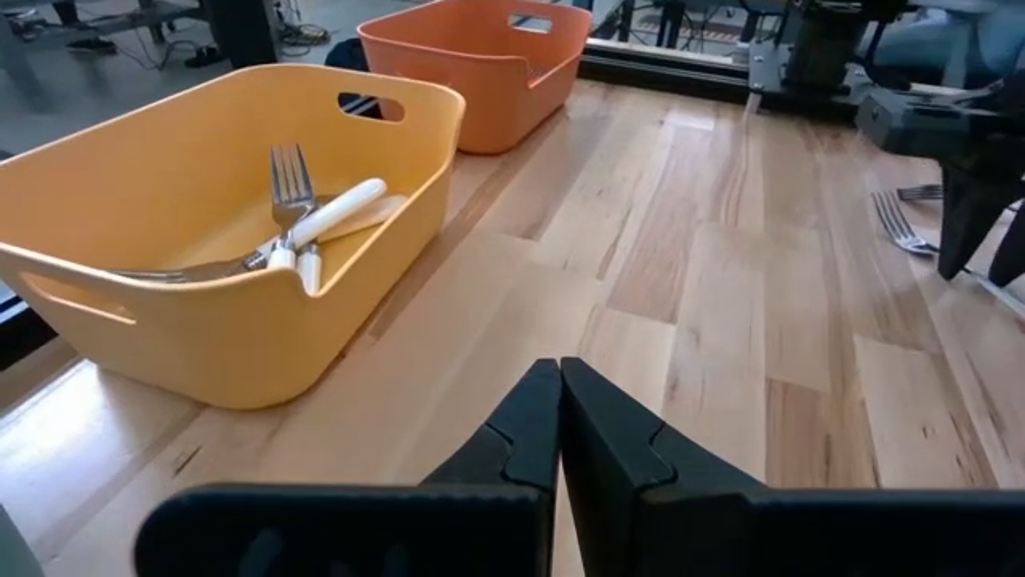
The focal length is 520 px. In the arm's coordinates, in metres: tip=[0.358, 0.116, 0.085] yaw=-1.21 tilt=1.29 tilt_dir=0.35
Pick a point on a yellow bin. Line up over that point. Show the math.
Yellow bin: pixel (140, 194)
Where the gripper would land: below the picture
Error right in the picture ≈ -0.198 m
Error up in the picture ≈ 0.160 m
Picture right, in the arm's axes = (cos(yaw), sin(yaw)) = (cos(-1.21), sin(-1.21)) = (0.353, -0.936)
Picture up, in the arm's axes = (-sin(yaw), cos(yaw)) = (0.936, 0.353)
Move = error right * picture right + error up * picture up = -0.198 * (0.353, -0.936) + 0.160 * (0.936, 0.353) = (0.080, 0.242) m
Goal = tip + move = (0.358, 0.116) + (0.080, 0.242) = (0.438, 0.358) m
Length of the move = sqrt(0.080^2 + 0.242^2) = 0.255 m
Lined up before moving (within 0.02 m)? 0.255 >= 0.02, so no
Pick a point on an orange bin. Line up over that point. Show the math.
Orange bin: pixel (510, 71)
Where the gripper would land: below the picture
Error right in the picture ≈ -0.014 m
Error up in the picture ≈ 0.308 m
Picture right, in the arm's axes = (cos(yaw), sin(yaw)) = (cos(-1.21), sin(-1.21)) = (0.353, -0.936)
Picture up, in the arm's axes = (-sin(yaw), cos(yaw)) = (0.936, 0.353)
Move = error right * picture right + error up * picture up = -0.014 * (0.353, -0.936) + 0.308 * (0.936, 0.353) = (0.283, 0.122) m
Goal = tip + move = (0.358, 0.116) + (0.283, 0.122) = (0.641, 0.238) m
Length of the move = sqrt(0.283^2 + 0.122^2) = 0.308 m
Lined up before moving (within 0.02 m)? 0.308 >= 0.02, so no
